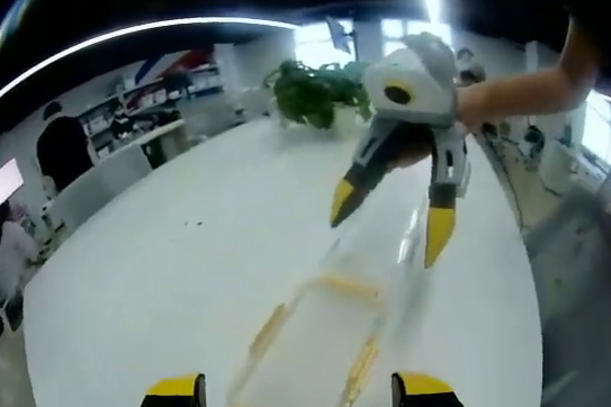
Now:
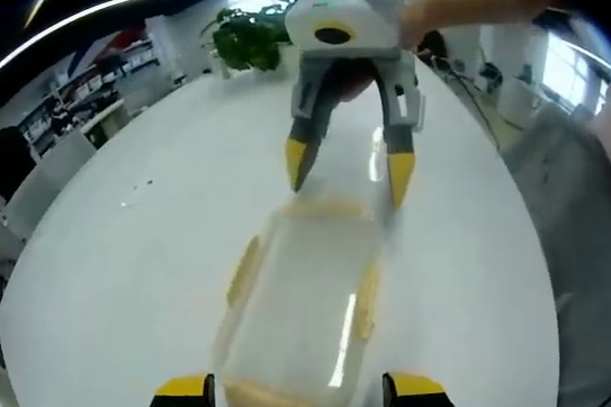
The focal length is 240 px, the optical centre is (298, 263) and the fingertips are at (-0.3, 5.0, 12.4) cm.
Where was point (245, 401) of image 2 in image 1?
out of view
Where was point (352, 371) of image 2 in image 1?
out of view
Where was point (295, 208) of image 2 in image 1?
[321, 280]
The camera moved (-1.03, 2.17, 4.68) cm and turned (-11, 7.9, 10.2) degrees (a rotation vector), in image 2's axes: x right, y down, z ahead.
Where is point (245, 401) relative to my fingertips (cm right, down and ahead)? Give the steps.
Match in image 1: out of view, so can't triangulate
Depth by eye ≈ 14.9 cm
Right of the camera ≈ -3.8 cm
Down from the camera ≈ 10.0 cm
From the fingertips = (right, down, depth) − fingertips = (-3.8, 10.0, 14.9) − (-0.3, 5.0, 12.4) = (-3.5, 5.0, 2.5) cm
If I closed now, would that point be between the fingertips? no
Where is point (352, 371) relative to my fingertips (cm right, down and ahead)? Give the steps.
Match in image 1: out of view, so can't triangulate
Depth by eye ≈ 15.3 cm
Right of the camera ≈ 3.8 cm
Down from the camera ≈ 7.6 cm
From the fingertips = (right, down, depth) − fingertips = (3.8, 7.6, 15.3) − (-0.3, 5.0, 12.4) = (4.1, 2.6, 2.9) cm
If I closed now, would that point be between the fingertips? no
